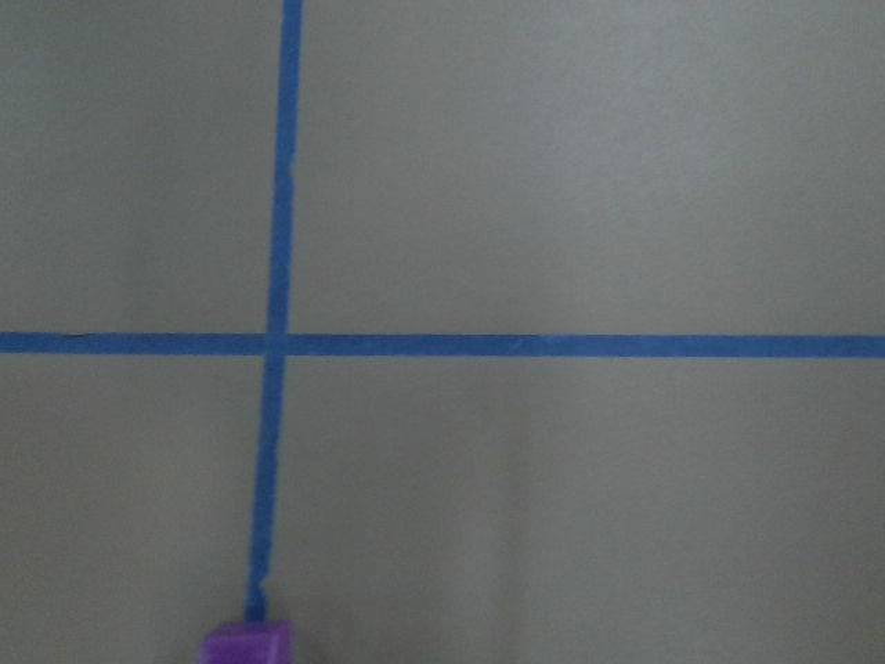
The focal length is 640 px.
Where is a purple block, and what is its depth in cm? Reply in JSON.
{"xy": [238, 642], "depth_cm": 25.8}
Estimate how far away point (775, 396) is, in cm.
27.7
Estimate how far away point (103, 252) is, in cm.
30.2
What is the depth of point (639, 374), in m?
0.282
